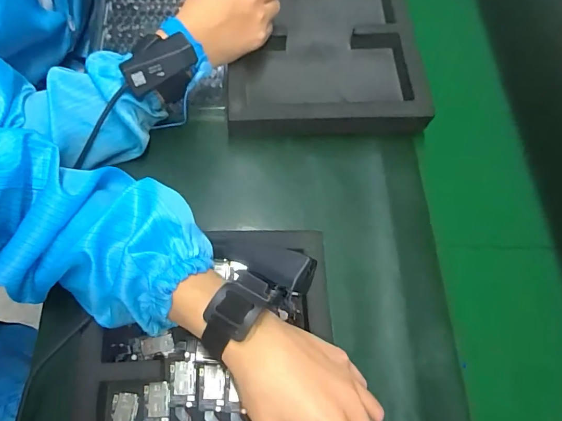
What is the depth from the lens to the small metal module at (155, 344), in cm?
36.0
